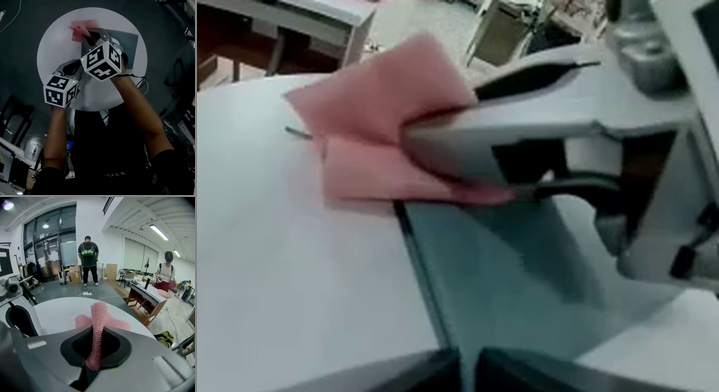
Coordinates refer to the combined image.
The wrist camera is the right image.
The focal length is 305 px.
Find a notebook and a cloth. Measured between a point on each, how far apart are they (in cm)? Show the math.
Notebook: pixel (511, 271), depth: about 14.3 cm
Cloth: pixel (380, 116), depth: about 14.8 cm
Difference across the image: about 9.9 cm
Depth difference = 14.8 - 14.3 = 0.5 cm
Straight-line distance = sqrt(difference across the image^2 + depth difference^2) = sqrt(9.9^2 + 0.5^2) = 9.9 cm
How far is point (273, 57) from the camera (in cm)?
98.9
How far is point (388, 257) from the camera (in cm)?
13.8
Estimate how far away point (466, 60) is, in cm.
325.5
